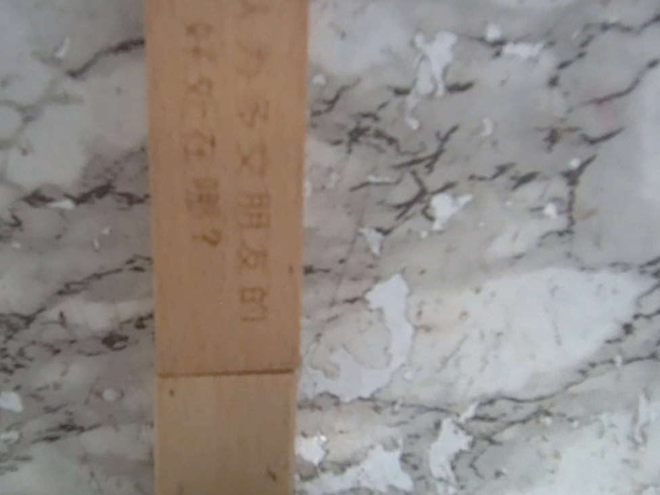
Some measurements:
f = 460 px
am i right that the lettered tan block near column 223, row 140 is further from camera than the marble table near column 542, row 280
No
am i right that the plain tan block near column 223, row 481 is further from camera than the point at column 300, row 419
No
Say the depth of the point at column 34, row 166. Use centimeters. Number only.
7.3
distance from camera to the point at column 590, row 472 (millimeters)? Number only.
124
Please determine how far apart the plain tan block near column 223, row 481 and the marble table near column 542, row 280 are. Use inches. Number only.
3.0
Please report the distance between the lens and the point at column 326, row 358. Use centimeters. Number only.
9.8
